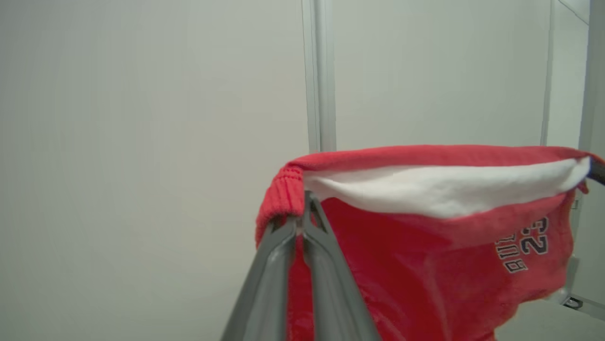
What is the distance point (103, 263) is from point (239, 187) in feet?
0.790

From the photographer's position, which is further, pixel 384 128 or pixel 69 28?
pixel 384 128

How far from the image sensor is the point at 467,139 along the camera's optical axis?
66.9 cm

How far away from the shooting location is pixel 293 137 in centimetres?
47.3

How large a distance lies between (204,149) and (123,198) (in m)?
0.144

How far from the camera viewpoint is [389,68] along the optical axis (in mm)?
539

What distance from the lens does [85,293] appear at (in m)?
0.343

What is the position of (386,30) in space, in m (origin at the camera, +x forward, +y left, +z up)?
(0.518, -0.191, 0.344)

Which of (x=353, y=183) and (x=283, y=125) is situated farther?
(x=283, y=125)

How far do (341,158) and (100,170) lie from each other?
38.6 centimetres

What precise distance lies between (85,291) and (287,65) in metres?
0.506

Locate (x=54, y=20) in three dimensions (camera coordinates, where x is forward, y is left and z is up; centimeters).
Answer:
(27.8, 32.6, 21.3)

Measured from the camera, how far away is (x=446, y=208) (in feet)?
0.454

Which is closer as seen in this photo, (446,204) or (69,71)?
(446,204)

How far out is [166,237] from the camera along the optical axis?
15.33 inches

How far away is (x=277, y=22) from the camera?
415mm

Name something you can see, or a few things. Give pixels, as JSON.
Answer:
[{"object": "garment", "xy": [416, 265]}]

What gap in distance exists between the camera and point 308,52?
44.9 cm
